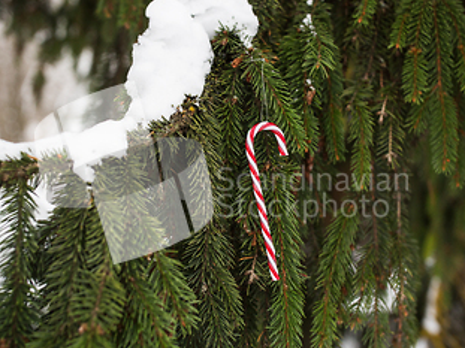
Operator: longest dimension the red and white striped candy cane located at (259, 187)
Reply in plain English.
Robot: Probably 14 centimeters.
